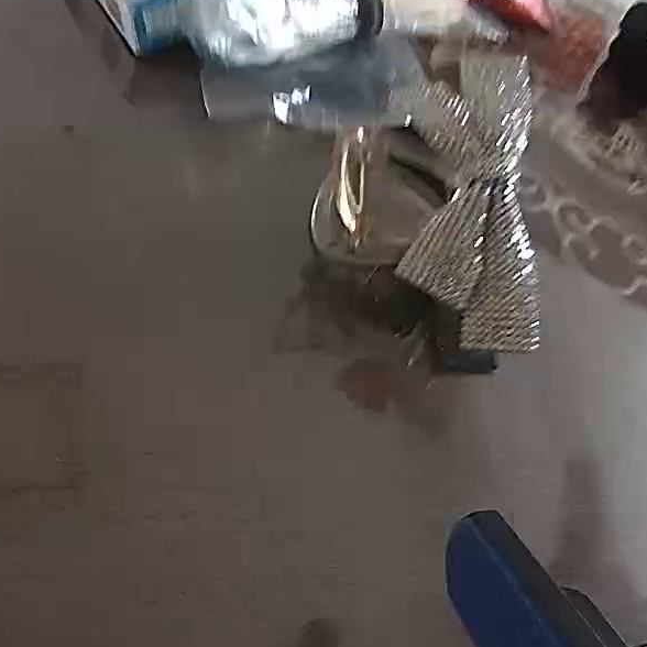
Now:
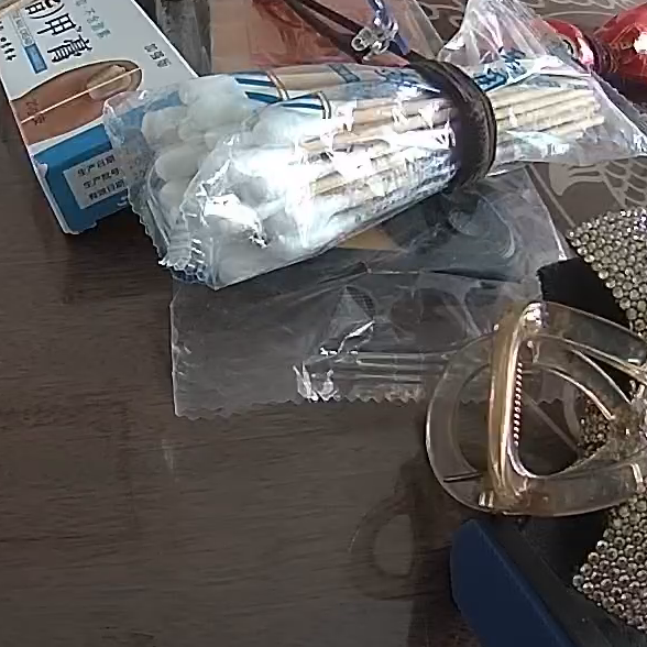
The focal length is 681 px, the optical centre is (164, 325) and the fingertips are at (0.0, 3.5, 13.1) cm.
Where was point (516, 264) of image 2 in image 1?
[396, 81]
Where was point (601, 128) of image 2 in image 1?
[458, 24]
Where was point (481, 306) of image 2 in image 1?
[375, 94]
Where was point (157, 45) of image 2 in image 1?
out of view
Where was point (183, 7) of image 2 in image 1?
out of view
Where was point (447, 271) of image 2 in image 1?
[356, 78]
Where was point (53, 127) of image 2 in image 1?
out of view
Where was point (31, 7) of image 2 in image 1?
out of view
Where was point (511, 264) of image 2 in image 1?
[393, 81]
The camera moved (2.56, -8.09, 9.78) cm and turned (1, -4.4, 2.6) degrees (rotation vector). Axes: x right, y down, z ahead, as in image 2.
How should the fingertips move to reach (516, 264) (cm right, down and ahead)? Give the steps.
In image 1: (396, 81)
Lens distortion: too large to triangulate
Depth ~ 14.4 cm
Right of the camera ~ 8.3 cm
Down from the camera ~ -1.4 cm
Offset = (right, down, depth) - fingertips = (8.3, -1.4, 14.4) - (0.0, 3.5, 13.1) = (8.3, -4.9, 1.3) cm
Would the fingertips close on that exact spot? no
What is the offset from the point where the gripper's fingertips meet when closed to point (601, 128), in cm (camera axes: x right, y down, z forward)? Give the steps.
In image 1: (458, 24)
Lens distortion: too large to triangulate
Depth ~ 14.4 cm
Right of the camera ~ 11.3 cm
Down from the camera ~ -5.1 cm
Offset = (right, down, depth) - fingertips = (11.3, -5.1, 14.4) - (0.0, 3.5, 13.1) = (11.3, -8.6, 1.3) cm
Would the fingertips close on that exact spot? no
